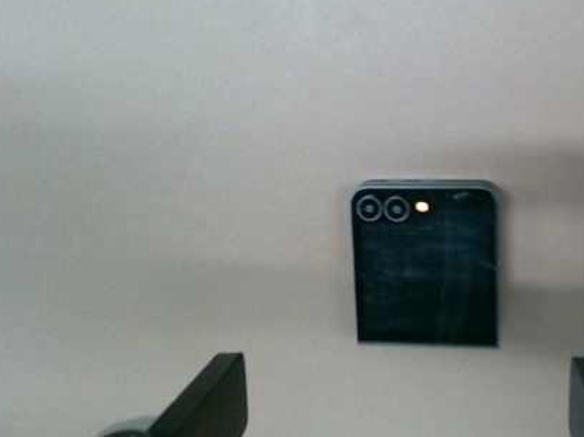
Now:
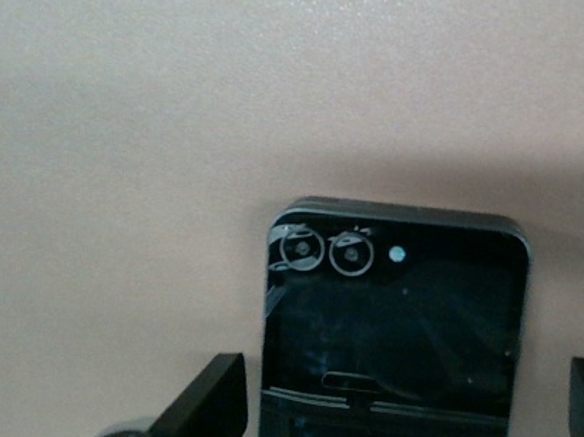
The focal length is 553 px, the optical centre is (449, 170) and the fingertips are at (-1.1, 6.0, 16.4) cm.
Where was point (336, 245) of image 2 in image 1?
[388, 204]
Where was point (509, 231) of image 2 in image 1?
[483, 188]
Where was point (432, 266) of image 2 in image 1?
[442, 212]
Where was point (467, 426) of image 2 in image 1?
[475, 305]
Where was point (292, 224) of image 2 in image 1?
[363, 195]
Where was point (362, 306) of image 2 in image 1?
[406, 239]
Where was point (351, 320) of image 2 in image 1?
[401, 248]
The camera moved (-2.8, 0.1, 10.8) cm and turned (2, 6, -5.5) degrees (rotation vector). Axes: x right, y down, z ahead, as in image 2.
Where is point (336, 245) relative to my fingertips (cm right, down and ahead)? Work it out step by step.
Same point in image 1: (388, 204)
Lens distortion: small
Corrected for the turn = (388, 204) rotated by (-2, -6, 5.5) degrees = (324, 215)
Parallax in y = 215 - 245 = -30 px
Pixels from centre = 215 - 170 = 45 px
Depth = (focal length * move down - pixels from centre * move ahead) / parallax = (553 * 0.1 - 45 * 10.8) / (-30) = (55.3 - 486) / (-30) = -430.7 / (-30) = 14.4 cm
Right of the camera = (x - centre x) * depth / focal length = (336 - 449) * 14.4 / 553 = -2.9 cm
Down from the camera = (y - centre y) * depth / focal length = (245 - 170) * 14.4 / 553 = 2.0 cm
Offset = (right, down, depth) - fingertips = (-2.9, 2.0, 14.4) - (-1.1, 6.0, 16.4) = (-1.8, -4.0, -2.0) cm
Between the fingers? no
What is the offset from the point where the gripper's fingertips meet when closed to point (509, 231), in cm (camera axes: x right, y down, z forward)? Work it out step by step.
Same point in image 1: (483, 188)
Lens distortion: small
Corrected for the turn = (483, 188) rotated by (-2, -6, 5.5) degrees = (422, 208)
Parallax in x = 422 - 509 = -87 px
Pixels from centre = 422 - 449 = -27 px
Depth = (focal length * move right - pixels from centre * move ahead) / parallax = (553 * (-2.8) - (-27) * 10.8) / (-87) = (-1548.4 - (-291.6)) / (-87) = -1256.8 / (-87) = 14.4 cm
Right of the camera = (x - centre x) * depth / focal length = (509 - 449) * 14.4 / 553 = 1.6 cm
Down from the camera = (y - centre y) * depth / focal length = (231 - 170) * 14.4 / 553 = 1.6 cm
Offset = (right, down, depth) - fingertips = (1.6, 1.6, 14.4) - (-1.1, 6.0, 16.4) = (2.7, -4.4, -2.0) cm
Between the fingers? no
